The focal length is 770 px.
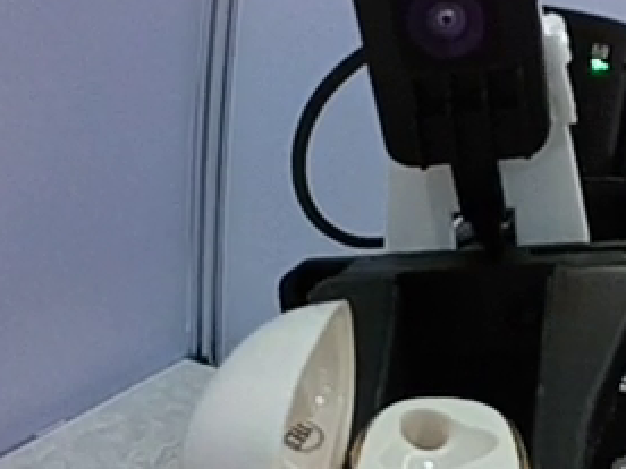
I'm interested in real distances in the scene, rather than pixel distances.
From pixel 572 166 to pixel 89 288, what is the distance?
0.720 m

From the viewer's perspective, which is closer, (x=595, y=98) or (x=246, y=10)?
(x=595, y=98)

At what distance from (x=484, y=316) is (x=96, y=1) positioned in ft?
2.257

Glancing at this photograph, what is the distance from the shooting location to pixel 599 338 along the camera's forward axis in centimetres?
13.2

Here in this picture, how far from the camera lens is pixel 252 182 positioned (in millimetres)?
961

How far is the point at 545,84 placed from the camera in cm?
14.9

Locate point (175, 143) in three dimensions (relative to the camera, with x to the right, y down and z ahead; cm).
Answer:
(-16.5, -10.8, 91.3)

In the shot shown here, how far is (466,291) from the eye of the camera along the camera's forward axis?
6.43 inches

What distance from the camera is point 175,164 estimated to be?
925 mm

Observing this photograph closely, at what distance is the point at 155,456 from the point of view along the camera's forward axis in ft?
2.375

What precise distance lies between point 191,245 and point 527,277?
842 millimetres

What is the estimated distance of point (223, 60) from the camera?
93.8 cm

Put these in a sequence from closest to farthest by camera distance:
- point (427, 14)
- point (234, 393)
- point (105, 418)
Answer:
point (234, 393)
point (427, 14)
point (105, 418)

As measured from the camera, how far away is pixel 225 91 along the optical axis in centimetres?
95.3

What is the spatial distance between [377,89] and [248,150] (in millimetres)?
808

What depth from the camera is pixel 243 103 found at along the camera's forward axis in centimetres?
94.8

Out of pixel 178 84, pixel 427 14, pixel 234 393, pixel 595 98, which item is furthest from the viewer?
pixel 178 84

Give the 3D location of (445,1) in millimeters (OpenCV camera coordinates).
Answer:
(25, -45, 142)

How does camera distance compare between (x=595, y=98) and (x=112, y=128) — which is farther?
(x=112, y=128)

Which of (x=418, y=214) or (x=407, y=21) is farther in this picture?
(x=418, y=214)

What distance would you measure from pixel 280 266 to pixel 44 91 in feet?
1.241

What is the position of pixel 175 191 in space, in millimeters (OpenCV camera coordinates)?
(-168, -53, 933)

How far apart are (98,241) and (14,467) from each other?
259mm
